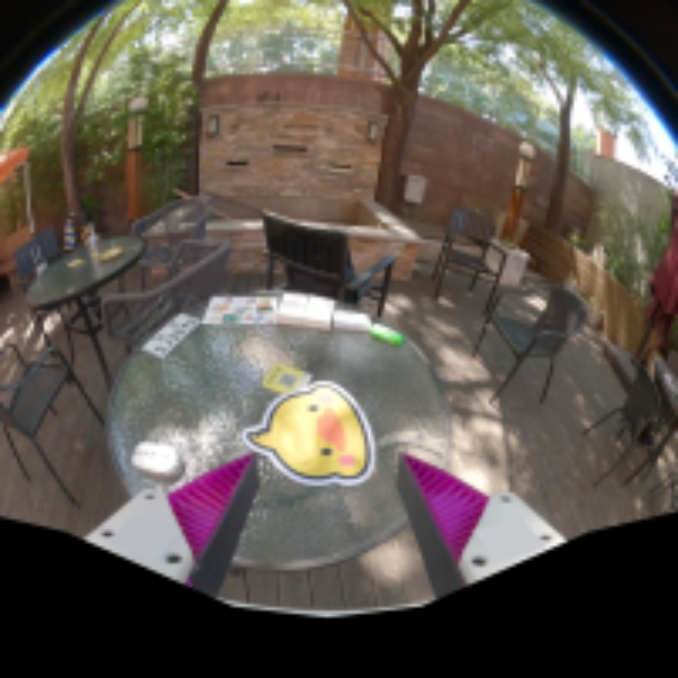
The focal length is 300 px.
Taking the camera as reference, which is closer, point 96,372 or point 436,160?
point 96,372

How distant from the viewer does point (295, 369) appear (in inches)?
26.50

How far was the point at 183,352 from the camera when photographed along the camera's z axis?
2.152 feet

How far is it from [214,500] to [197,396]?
0.527 meters

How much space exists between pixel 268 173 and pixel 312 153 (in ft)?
2.258

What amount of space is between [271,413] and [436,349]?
5.710 ft

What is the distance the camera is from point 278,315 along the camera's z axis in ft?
2.634

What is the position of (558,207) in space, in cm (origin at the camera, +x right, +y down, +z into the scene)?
(406.8, -246.6, 382.5)

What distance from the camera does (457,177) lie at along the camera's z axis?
4132mm

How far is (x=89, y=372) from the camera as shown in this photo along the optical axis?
54.62 inches

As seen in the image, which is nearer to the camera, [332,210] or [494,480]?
[494,480]

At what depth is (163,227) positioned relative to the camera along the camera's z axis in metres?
2.211

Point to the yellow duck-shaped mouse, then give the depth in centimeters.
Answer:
(308, 430), 54.3 centimeters

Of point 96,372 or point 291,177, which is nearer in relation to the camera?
point 96,372

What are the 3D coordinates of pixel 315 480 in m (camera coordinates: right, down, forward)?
(-0.039, 0.240, 0.460)

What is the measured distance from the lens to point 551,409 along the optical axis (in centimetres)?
168.8

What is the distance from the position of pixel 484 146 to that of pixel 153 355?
5464 millimetres

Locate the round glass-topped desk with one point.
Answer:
(187,396)

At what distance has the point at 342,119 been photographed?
3.294 meters
